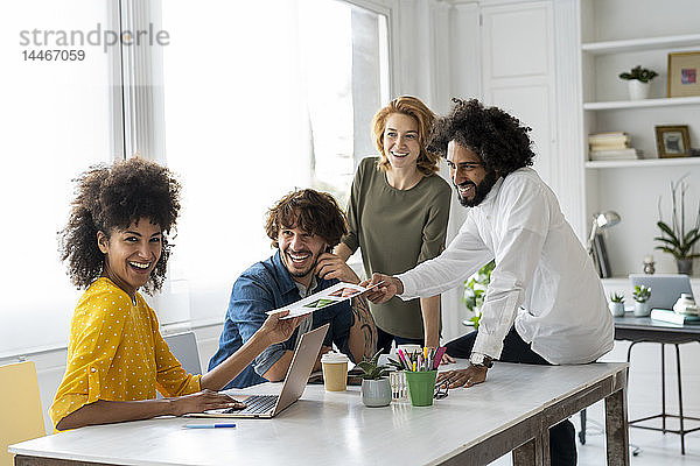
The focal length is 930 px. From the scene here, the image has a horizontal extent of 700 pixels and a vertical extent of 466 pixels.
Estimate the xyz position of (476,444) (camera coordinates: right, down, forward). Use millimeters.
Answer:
(266, 445, 1953)

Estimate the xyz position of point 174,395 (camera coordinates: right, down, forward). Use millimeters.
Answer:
(-476, 441, 2516)

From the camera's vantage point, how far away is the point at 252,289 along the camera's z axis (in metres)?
2.70

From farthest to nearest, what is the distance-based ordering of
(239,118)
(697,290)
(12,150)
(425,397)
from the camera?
(697,290), (239,118), (12,150), (425,397)

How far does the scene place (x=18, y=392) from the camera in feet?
8.13

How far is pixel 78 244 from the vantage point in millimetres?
2363

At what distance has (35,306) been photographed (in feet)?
10.4

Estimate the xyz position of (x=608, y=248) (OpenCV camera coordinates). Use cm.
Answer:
(160, 10, 574)

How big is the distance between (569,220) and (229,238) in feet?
7.92

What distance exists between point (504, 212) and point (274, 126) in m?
1.98

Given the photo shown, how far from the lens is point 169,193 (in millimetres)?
2480

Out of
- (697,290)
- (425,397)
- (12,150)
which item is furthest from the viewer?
(697,290)

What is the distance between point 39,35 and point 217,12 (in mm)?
1061

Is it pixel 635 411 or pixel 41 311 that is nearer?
pixel 41 311

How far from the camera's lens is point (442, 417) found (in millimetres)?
2139

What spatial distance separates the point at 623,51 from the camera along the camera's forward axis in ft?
18.5

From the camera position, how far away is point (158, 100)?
372 cm

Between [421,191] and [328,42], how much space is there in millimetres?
1633

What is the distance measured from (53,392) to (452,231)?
3.25 meters

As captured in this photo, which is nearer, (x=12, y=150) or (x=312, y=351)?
(x=312, y=351)

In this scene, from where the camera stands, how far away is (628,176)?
5695mm

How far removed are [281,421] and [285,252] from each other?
0.74 metres
